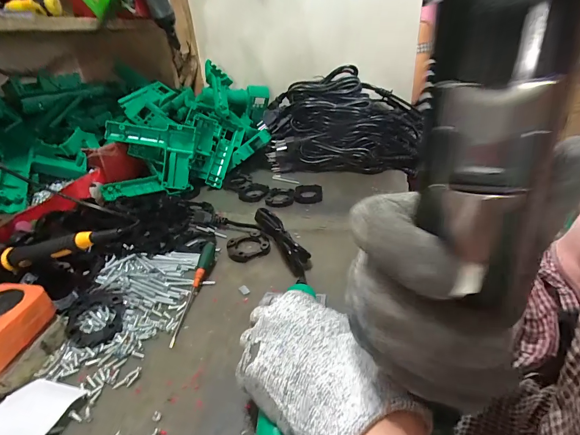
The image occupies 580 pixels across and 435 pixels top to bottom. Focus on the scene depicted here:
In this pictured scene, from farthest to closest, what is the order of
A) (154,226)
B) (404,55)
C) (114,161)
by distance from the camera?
(404,55)
(114,161)
(154,226)

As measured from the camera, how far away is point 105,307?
14.16 inches

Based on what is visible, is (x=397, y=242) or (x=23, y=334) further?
(x=23, y=334)

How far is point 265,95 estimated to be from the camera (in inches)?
30.02

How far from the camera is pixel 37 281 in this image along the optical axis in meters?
0.357

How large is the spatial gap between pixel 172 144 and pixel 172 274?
29.3 cm

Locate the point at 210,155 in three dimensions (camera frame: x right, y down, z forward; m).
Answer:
(-0.159, -0.124, 0.651)

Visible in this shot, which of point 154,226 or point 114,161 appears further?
point 114,161

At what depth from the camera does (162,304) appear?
373mm

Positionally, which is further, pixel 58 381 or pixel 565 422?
pixel 58 381

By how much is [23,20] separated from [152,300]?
1.376 feet

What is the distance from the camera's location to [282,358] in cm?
21.1

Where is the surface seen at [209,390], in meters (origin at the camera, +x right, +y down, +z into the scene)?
(-0.069, 0.149, 0.280)

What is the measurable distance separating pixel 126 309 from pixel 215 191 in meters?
0.321

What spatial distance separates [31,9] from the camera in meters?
0.454

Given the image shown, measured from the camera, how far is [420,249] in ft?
0.364

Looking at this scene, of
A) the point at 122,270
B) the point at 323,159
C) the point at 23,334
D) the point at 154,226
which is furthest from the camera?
the point at 323,159

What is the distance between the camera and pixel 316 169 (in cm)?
68.4

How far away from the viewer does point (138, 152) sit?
61.2cm

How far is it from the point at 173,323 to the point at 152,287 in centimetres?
6.7

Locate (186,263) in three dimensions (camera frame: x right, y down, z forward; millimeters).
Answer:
(-136, 61, 431)

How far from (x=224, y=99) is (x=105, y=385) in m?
0.574

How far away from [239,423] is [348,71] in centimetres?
67.2
